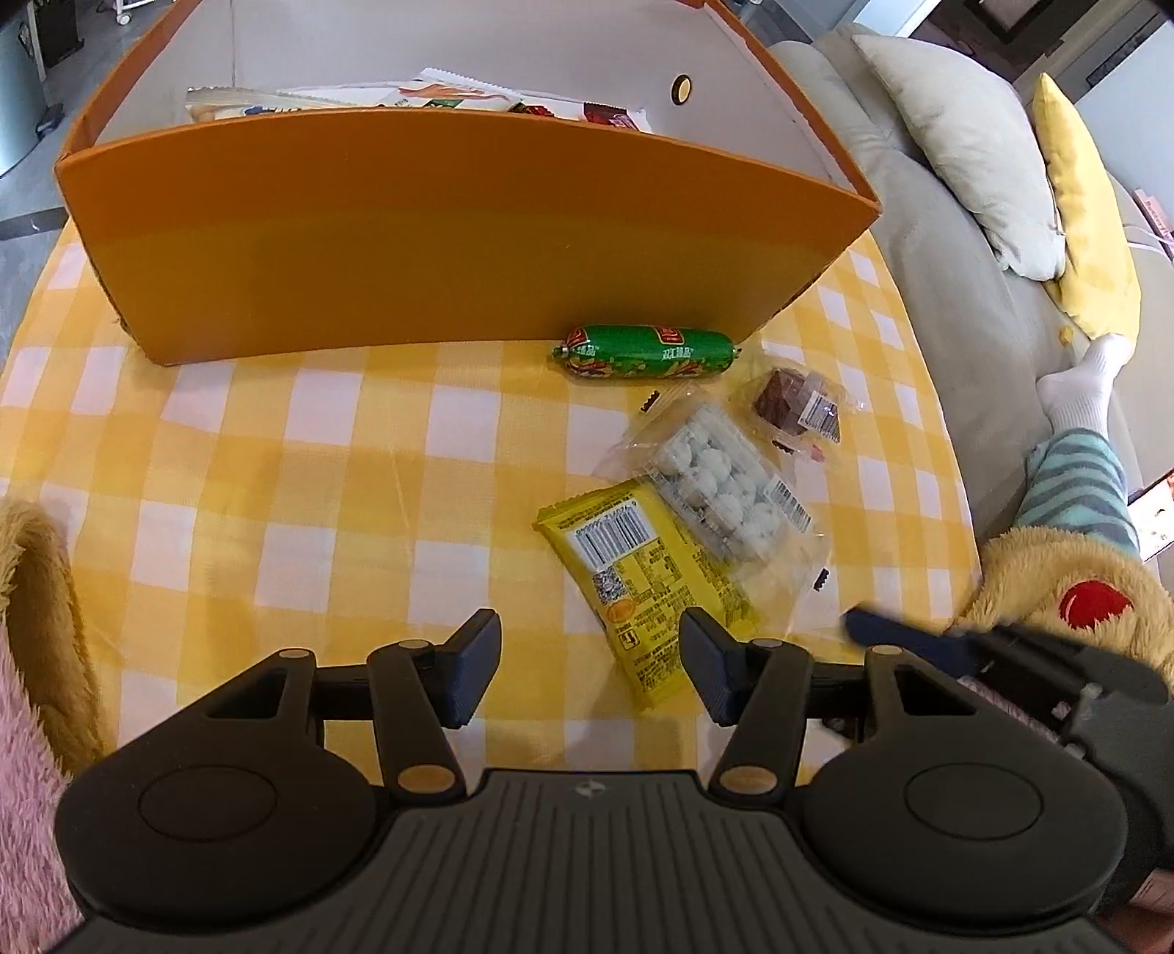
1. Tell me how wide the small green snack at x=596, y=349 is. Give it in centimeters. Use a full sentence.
The width across the small green snack at x=596, y=349 works out to 2.3 centimeters.
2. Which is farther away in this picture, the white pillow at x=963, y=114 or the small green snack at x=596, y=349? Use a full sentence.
Of the white pillow at x=963, y=114 and the small green snack at x=596, y=349, the more distant from the viewpoint is the white pillow.
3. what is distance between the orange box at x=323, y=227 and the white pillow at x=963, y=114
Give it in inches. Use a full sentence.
From the orange box at x=323, y=227 to the white pillow at x=963, y=114 it is 31.5 inches.
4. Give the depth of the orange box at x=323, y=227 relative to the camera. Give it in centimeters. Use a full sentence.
From the viewpoint of this photo, the orange box at x=323, y=227 is 13.9 centimeters away.
